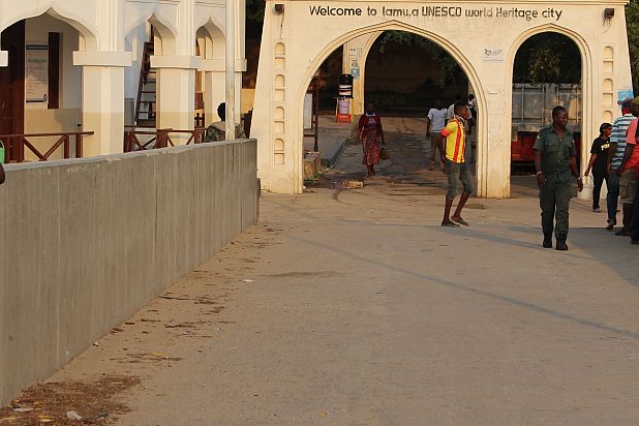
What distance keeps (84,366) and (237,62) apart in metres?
22.7

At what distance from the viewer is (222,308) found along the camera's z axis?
42.3 ft

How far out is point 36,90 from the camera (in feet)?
97.0

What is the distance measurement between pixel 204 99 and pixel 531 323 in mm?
24779

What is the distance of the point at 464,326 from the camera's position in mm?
11962

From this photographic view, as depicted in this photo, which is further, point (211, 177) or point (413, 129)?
point (413, 129)

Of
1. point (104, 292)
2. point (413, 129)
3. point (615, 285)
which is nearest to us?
point (104, 292)

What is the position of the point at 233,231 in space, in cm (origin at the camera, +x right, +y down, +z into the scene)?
(-112, 23, 1932)

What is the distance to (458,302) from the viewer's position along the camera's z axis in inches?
532

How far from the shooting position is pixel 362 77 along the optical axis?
56584 millimetres

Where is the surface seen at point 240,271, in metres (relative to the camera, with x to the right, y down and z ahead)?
(-0.84, 0.62, 15.88)

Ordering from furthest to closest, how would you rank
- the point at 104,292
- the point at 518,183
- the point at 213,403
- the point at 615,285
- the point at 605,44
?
1. the point at 518,183
2. the point at 605,44
3. the point at 615,285
4. the point at 104,292
5. the point at 213,403

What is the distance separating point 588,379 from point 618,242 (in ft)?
34.6

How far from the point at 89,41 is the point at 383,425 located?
64.5 feet

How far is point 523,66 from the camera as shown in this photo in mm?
42328

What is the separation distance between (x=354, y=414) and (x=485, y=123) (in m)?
20.8

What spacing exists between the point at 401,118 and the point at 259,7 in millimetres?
7007

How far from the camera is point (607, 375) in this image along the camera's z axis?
9.67 meters

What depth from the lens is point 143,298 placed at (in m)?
12.5

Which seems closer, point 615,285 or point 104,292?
point 104,292

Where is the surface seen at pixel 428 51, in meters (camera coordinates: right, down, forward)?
(4.53, -6.72, 61.83)

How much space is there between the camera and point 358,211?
2589 cm

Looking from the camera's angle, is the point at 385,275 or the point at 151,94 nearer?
the point at 385,275
